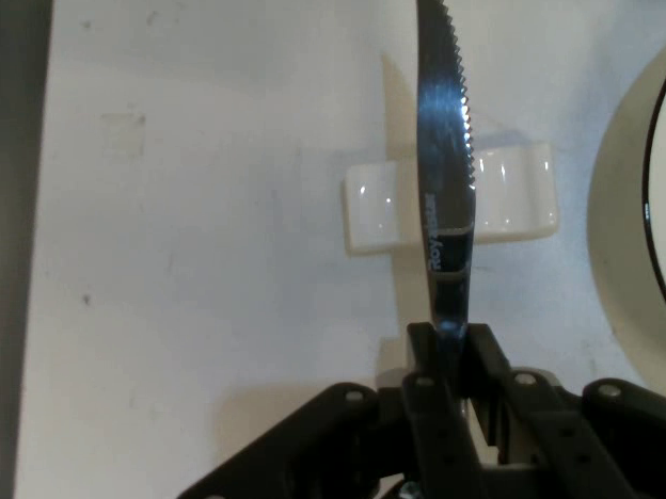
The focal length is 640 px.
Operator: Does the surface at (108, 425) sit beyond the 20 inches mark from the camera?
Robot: no
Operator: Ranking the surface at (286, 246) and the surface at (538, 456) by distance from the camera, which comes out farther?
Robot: surface at (286, 246)
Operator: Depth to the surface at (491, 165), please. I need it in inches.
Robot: 9.1
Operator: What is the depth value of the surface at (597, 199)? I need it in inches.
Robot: 9.5
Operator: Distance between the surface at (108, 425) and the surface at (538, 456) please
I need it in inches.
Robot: 8.0
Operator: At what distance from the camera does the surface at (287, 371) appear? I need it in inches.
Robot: 10.0
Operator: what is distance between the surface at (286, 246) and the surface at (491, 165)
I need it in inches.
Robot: 3.3
